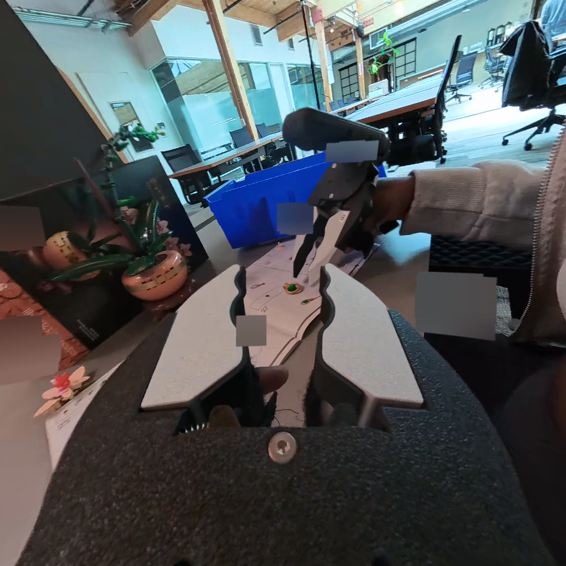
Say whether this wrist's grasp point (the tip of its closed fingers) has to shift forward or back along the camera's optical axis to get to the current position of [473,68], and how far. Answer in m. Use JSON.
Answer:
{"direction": "forward", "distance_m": 4.574}

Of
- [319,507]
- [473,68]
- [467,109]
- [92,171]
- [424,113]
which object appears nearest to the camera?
[319,507]

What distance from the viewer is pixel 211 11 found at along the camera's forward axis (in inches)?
140.03

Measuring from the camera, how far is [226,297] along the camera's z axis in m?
0.10

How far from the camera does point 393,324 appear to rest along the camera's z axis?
0.09 m

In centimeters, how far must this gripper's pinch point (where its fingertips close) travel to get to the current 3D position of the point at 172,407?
9.7

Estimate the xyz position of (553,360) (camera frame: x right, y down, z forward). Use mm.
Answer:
(269, 77, 236)

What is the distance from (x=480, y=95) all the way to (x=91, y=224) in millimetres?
6578

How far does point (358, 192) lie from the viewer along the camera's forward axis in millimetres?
248

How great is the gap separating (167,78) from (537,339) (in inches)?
246.77

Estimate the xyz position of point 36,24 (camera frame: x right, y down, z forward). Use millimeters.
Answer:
(-3346, -3506, 3218)

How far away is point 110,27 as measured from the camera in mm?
3922

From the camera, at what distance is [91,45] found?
3.73m

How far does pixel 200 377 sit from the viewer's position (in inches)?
2.70

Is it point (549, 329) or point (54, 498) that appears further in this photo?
point (549, 329)

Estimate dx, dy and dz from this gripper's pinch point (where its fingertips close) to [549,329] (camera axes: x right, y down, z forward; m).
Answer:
(0.261, 0.054, 0.088)

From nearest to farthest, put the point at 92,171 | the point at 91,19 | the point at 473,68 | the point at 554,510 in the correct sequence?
the point at 554,510, the point at 92,171, the point at 91,19, the point at 473,68

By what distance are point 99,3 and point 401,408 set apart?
642.1 cm

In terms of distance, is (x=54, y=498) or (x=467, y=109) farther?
(x=467, y=109)

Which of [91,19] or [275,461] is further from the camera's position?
[91,19]

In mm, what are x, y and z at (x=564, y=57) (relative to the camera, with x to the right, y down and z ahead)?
(2373, -1902, 2004)

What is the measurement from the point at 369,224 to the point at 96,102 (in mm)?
5522

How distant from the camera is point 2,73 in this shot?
1.104 feet

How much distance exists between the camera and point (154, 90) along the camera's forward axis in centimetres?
453.4

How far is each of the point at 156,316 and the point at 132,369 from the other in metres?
0.27

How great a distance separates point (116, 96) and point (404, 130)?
482.6 cm

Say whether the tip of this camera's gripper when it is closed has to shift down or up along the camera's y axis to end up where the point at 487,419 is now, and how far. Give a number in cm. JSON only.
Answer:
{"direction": "down", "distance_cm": 4.2}
